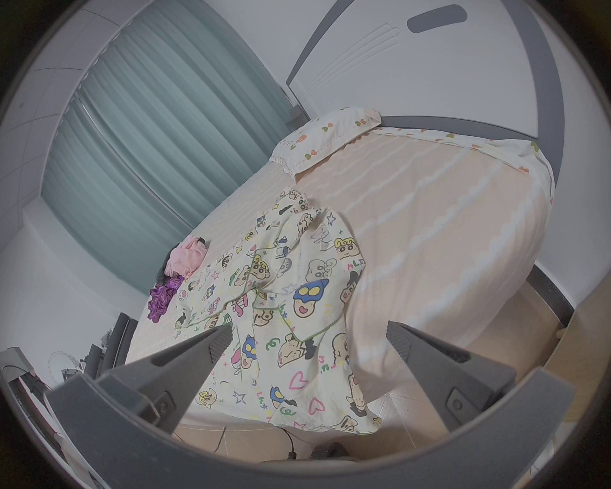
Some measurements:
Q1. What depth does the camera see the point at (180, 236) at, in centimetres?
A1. The distance from the camera to the point at (180, 236) is 163.1 cm.

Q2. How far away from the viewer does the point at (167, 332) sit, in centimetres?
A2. From where the picture was taken, the point at (167, 332) is about 43.2 cm away.

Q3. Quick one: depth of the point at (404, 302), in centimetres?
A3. The scene depth at the point at (404, 302) is 16.0 cm.

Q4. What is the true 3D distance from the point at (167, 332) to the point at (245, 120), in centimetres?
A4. The distance of the point at (167, 332) from the point at (245, 120) is about 170.1 cm.

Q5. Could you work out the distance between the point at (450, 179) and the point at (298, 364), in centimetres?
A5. Measured in 3D, the distance from the point at (450, 179) to the point at (298, 364) is 35.1 cm.

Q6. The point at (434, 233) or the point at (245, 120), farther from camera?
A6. Of the point at (434, 233) and the point at (245, 120), the camera is farther from the point at (245, 120).

